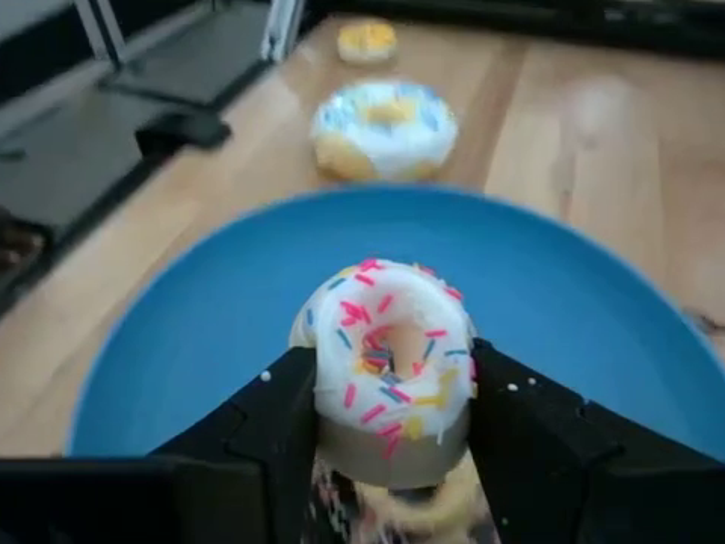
### How far is the surface at (77, 355) from where the picture was taken? Report lengths in cm.
roughly 19.5 centimeters

### How far is the surface at (195, 50) from where the picture was taken? Report lengths in cm.
roughly 253.2 centimeters

### How far is the surface at (638, 50) from where the picture was taken? Report lengths in cm.
roughly 40.7 centimeters

### How far is the surface at (77, 296) from where the picture was taken? Report lengths in cm.
roughly 21.7 centimeters

### How far is the surface at (251, 411) from where the picture was taken? Report lengths in cm.
roughly 7.0 centimeters

### How far is the surface at (422, 197) from where the picture was taken? Report lengths in cm.
roughly 21.4 centimeters

### What distance separates the surface at (56, 117) from the camera? Report lengths in cm.
roughly 204.6 centimeters

